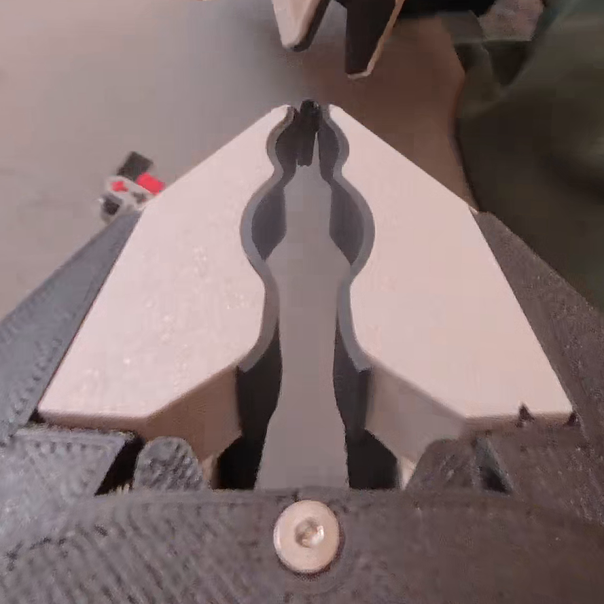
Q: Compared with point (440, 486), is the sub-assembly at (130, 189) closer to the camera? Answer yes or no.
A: No
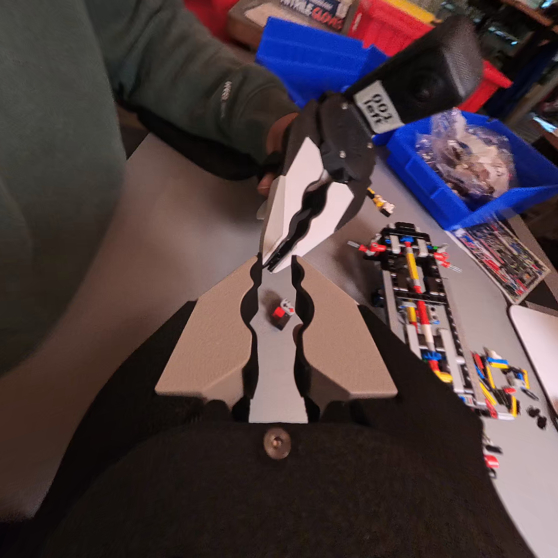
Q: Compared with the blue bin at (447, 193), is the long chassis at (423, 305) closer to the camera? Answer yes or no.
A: Yes
